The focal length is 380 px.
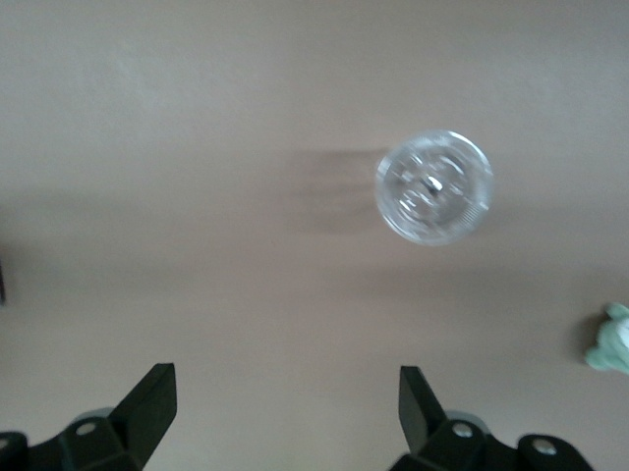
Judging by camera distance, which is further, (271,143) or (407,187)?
(271,143)

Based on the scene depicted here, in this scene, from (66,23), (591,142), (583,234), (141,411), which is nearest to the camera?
(141,411)

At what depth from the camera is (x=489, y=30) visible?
1.389 ft

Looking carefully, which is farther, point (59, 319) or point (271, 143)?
point (59, 319)

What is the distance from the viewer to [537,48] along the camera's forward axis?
16.84 inches

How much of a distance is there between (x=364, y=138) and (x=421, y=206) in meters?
0.157

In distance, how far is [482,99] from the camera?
44.3 cm

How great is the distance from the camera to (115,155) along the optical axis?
460 mm

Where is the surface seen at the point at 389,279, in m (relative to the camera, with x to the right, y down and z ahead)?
(0.096, 0.056, 0.504)

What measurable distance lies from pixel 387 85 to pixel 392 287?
0.827 feet

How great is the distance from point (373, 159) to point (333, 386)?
325 millimetres

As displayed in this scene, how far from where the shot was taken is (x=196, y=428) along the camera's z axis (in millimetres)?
569

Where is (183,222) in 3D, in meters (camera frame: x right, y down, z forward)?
(-0.170, -0.019, 0.483)

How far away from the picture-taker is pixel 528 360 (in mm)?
537

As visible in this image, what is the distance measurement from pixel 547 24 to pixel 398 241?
0.975 ft

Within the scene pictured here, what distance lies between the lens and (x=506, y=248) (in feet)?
1.615

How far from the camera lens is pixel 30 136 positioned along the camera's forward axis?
0.455m
